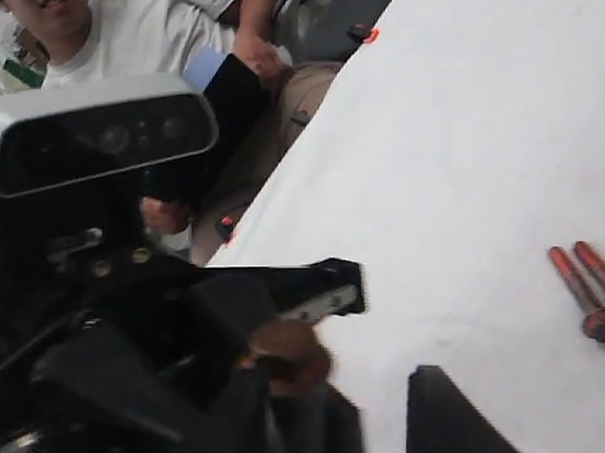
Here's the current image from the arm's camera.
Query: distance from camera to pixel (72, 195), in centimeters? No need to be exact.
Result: 19
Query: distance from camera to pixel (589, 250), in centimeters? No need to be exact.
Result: 34
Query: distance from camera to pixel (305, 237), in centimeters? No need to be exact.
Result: 59
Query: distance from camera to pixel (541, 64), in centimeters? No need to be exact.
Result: 46
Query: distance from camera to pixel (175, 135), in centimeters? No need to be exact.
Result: 18
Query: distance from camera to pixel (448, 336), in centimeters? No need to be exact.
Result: 39
